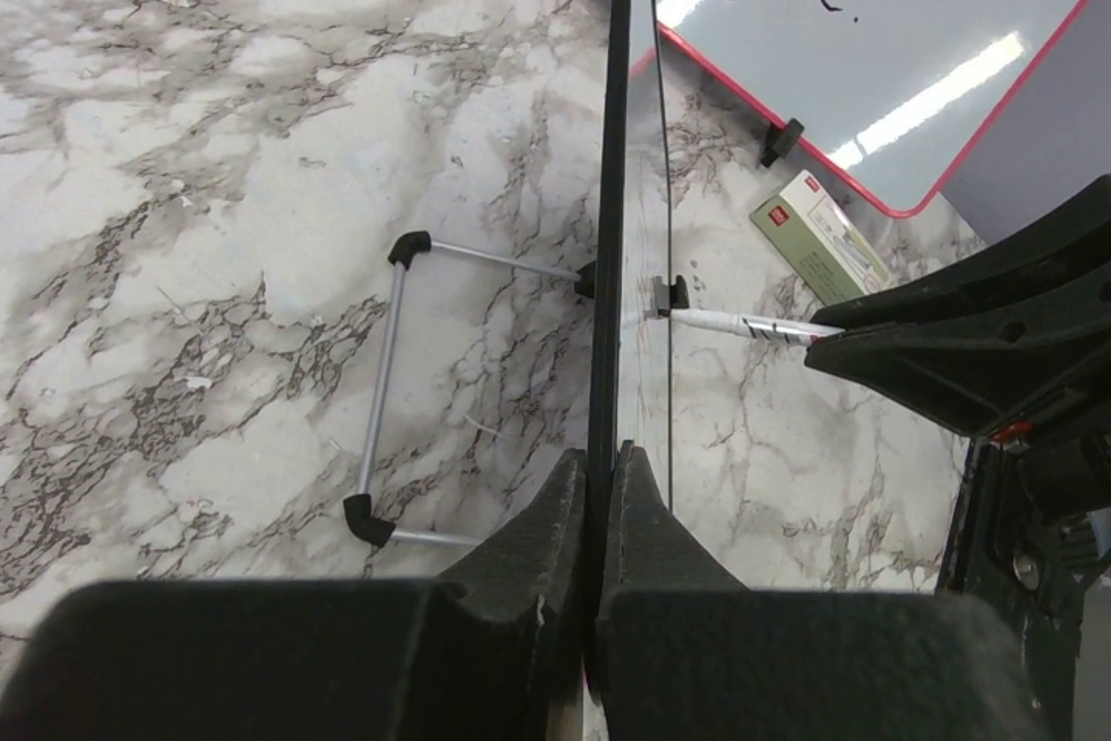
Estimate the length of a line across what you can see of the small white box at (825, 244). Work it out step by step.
Physical size: about 5.6 cm
Opposite edges: (795, 271), (850, 223)
Size in the image = sqrt((850 - 795)^2 + (271 - 223)^2) = 73 px
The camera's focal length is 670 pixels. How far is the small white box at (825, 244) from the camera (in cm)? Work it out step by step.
Distance = focal length * physical size / size in the image = 670 * 5.6 / 73 = 51.4 cm
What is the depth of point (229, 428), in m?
0.266
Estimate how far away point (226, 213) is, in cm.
29.7
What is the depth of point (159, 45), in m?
0.312
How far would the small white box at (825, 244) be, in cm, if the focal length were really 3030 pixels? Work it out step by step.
Distance = focal length * physical size / size in the image = 3030 * 5.6 / 73 = 232.4 cm
